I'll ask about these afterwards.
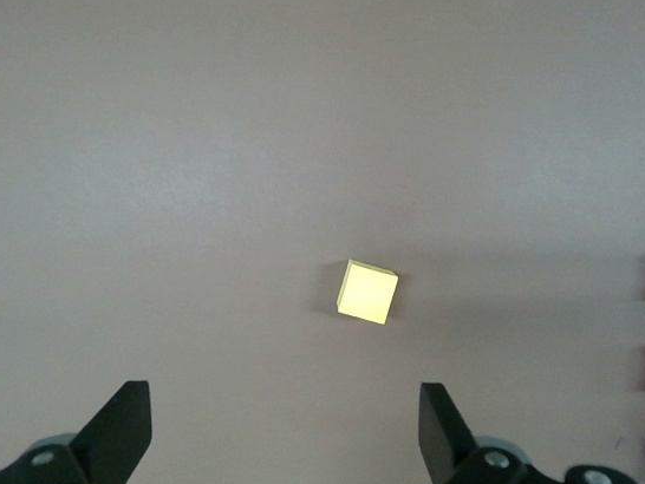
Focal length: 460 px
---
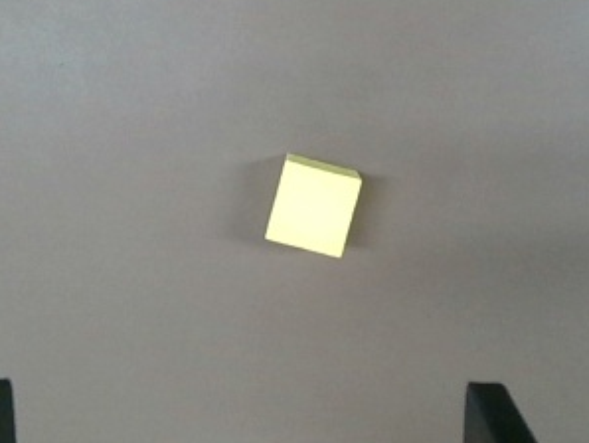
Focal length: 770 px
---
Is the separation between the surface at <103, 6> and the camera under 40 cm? no
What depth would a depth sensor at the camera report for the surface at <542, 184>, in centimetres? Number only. 64.4
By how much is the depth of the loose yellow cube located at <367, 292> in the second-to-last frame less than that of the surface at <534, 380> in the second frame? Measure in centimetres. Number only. 10.3
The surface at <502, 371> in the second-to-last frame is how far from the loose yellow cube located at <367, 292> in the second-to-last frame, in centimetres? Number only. 23.7
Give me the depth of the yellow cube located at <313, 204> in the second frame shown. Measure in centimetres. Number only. 58.6
